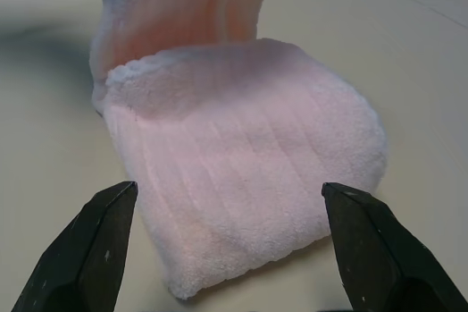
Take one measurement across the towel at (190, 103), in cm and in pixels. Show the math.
True size ≈ 13.1 cm
Endpoints: (112, 135), (308, 56)
Size in the image = sqrt((308 - 112)^2 + (135 - 56)^2) = 211 px
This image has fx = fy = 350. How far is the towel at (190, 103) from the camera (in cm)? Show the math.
Depth = focal length * true size / size in the image = 350 * 13.1 / 211 = 21.7 cm
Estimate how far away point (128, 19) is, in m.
0.21
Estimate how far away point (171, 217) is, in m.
0.17
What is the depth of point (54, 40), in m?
0.29
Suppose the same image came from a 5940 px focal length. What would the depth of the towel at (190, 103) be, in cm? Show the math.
Depth = focal length * true size / size in the image = 5940 * 13.1 / 211 = 368.8 cm
